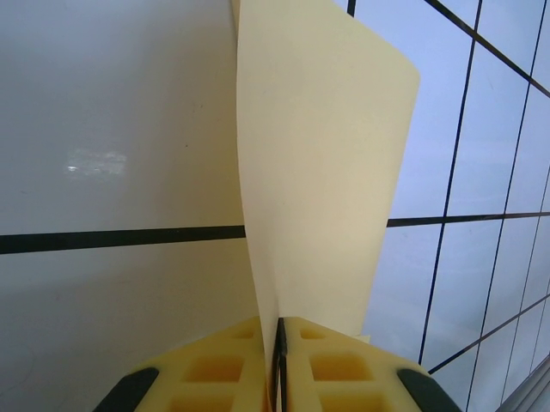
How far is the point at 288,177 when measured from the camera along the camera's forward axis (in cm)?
11.1

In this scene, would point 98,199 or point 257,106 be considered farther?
point 257,106

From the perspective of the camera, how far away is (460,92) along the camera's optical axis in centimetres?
17.9

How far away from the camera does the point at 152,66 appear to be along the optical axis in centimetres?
8.1

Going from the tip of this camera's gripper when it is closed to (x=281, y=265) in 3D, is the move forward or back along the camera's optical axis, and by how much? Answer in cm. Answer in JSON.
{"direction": "forward", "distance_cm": 2.2}

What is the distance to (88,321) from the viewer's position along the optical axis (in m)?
0.08

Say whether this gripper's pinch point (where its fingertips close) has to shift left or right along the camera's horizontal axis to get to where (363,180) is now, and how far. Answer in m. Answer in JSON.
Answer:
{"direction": "right", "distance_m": 0.035}

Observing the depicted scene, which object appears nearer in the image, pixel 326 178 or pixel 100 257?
pixel 100 257

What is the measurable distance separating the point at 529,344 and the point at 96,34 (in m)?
0.49

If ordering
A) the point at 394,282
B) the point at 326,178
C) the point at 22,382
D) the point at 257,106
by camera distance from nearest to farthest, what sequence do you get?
the point at 22,382 → the point at 257,106 → the point at 326,178 → the point at 394,282

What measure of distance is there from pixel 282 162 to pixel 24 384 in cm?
8.6

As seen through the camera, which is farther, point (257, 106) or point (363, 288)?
point (363, 288)

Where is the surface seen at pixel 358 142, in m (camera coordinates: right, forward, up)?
(0.033, 0.130, 0.025)

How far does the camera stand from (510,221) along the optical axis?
266 millimetres

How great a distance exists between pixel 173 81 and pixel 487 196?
223mm

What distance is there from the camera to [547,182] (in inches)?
12.48

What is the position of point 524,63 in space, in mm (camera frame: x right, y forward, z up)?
(172, 230, 99)

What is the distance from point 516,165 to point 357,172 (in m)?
0.19

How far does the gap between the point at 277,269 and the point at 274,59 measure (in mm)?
66

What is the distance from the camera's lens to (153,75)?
81 millimetres

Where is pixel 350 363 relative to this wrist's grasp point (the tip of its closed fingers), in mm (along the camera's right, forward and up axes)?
(14, -25, 2)

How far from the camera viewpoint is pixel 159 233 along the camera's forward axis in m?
0.09

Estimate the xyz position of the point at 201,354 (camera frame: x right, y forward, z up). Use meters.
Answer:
(-0.015, 0.069, -0.030)

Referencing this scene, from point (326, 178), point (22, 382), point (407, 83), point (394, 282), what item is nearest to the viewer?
point (22, 382)

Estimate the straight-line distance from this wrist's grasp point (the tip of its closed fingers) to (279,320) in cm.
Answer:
0.9

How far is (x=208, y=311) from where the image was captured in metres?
0.10

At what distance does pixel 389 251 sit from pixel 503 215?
15.1 centimetres
